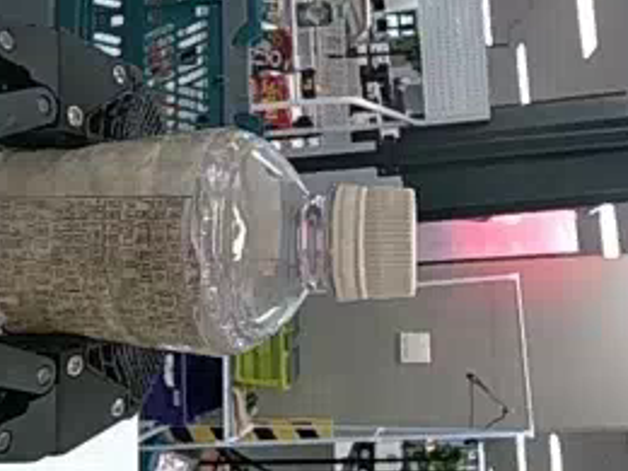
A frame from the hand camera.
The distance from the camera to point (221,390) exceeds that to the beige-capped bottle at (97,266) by 2.0 m.
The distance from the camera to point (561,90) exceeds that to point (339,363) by 2.4 m.
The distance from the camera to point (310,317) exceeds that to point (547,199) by 0.8 m.
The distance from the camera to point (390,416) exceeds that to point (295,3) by 0.7 m.
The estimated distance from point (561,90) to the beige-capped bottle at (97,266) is 5.3 m.
